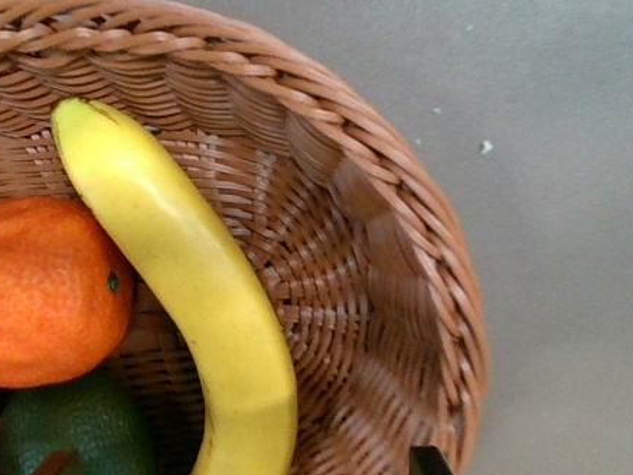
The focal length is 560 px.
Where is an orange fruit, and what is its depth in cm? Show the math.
Position in the image: (20, 289)
Endpoints: (22, 198), (22, 387)
Size in the image = 387 - 198 = 189 px
True size: about 6.8 cm
Depth = focal length * true size / size in the image = 560 * 6.8 / 189 = 20.1 cm
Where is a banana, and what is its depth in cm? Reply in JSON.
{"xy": [196, 328], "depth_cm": 20.3}
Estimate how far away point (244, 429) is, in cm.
20.9
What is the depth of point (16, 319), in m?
0.18
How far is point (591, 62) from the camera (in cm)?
21.3
